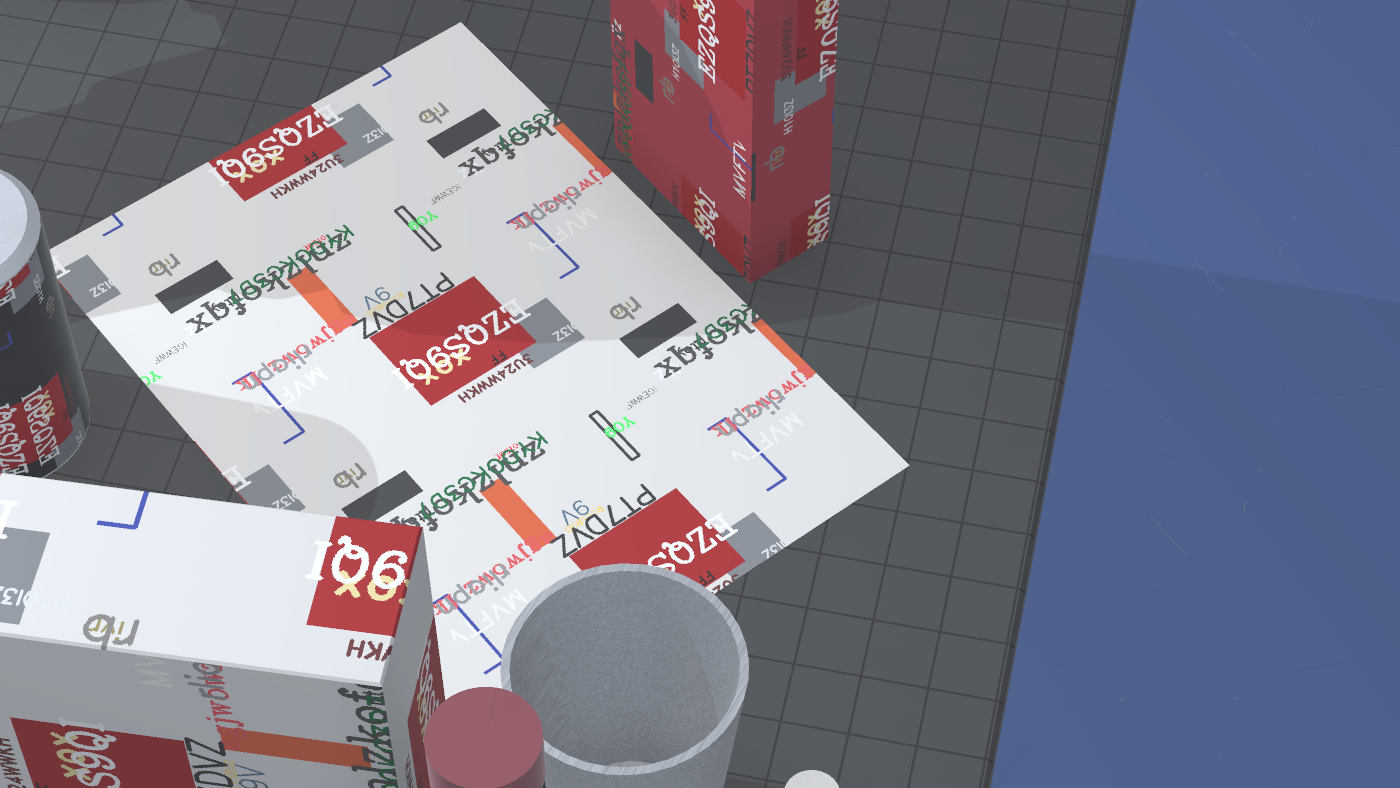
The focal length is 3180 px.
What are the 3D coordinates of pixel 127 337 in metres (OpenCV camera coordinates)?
(-0.227, -0.022, 1.260)

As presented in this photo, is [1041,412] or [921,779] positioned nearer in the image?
[921,779]

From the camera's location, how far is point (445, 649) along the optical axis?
1172 millimetres

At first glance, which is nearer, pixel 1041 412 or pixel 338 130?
pixel 1041 412

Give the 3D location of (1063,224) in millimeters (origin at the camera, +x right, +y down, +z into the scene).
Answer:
(148, -69, 1294)

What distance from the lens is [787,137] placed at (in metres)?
1.220

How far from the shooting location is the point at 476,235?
1291 millimetres

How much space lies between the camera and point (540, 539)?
3.941 ft

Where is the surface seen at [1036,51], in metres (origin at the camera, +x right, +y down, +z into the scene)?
(0.143, -0.145, 1.351)

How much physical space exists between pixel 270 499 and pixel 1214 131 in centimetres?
128.3

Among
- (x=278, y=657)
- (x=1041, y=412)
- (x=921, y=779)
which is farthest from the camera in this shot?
(x=1041, y=412)

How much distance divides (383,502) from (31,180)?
0.224 meters

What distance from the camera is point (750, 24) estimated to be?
3.796 feet

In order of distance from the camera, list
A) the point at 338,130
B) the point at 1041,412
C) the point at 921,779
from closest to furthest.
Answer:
1. the point at 921,779
2. the point at 1041,412
3. the point at 338,130

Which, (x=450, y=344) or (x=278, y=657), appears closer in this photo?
(x=278, y=657)

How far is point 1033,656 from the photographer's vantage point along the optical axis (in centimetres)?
207.7

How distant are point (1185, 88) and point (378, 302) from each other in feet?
4.022

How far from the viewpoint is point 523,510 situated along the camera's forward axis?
47.60 inches

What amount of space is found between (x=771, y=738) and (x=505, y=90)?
33.3 cm

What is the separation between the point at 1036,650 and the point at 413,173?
879 mm

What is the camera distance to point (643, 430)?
1.232 metres

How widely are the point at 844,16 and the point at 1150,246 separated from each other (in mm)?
959

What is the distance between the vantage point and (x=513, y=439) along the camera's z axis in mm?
1229
